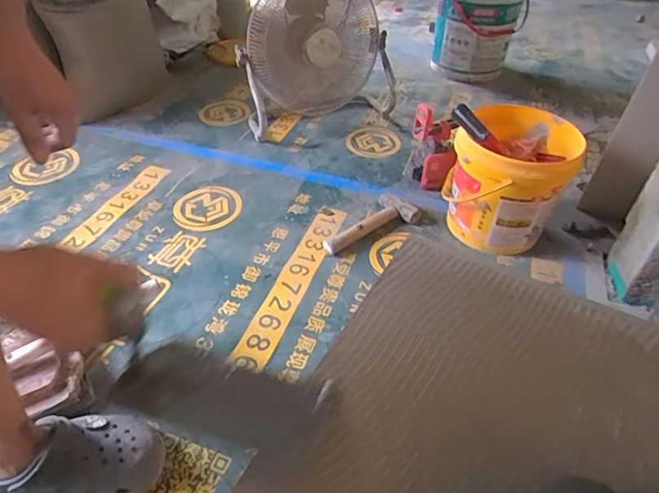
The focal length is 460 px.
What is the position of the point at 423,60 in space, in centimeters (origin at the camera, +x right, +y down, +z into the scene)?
(35.5, -70.5, 173.8)

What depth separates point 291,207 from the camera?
112.1cm

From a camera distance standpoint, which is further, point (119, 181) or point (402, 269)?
point (119, 181)

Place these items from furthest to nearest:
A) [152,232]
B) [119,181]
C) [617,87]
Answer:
[617,87]
[119,181]
[152,232]

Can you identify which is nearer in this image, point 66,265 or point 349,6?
point 66,265

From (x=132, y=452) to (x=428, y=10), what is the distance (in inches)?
83.03

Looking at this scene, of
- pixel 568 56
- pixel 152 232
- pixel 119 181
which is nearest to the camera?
pixel 152 232

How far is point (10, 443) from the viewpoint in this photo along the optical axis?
571 mm

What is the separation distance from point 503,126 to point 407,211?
0.359 m

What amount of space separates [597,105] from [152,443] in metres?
1.708

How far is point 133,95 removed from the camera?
4.757ft

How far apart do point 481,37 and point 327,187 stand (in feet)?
2.477

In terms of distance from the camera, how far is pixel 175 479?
0.655 metres

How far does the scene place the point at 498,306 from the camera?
17.52 inches

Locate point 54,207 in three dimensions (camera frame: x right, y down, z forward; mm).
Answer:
(-657, -92, 1099)

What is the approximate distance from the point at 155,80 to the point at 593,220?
1.357 metres

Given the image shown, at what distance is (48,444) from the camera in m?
0.596

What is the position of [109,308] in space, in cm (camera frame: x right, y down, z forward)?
(-17.4, 4.9, 36.2)

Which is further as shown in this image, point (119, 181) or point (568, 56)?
point (568, 56)

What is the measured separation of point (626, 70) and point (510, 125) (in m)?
0.888

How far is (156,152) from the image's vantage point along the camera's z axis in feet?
4.271

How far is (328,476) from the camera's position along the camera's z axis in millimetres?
326

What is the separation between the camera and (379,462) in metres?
0.335
